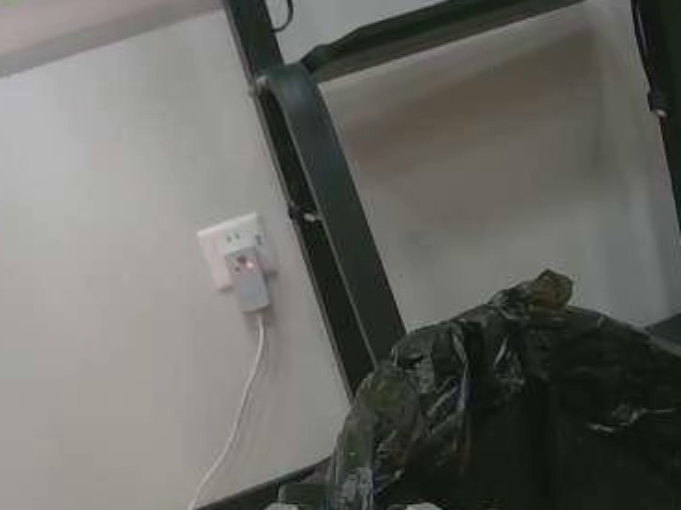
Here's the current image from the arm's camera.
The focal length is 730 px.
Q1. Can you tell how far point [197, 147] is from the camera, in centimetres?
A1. 96.3 centimetres

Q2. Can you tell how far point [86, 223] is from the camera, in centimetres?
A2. 93.9 centimetres

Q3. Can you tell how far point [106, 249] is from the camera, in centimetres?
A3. 94.8 centimetres

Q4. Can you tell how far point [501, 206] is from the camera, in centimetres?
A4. 107.4 centimetres

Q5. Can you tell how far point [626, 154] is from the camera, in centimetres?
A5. 111.3 centimetres

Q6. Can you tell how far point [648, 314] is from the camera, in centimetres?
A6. 115.0 centimetres

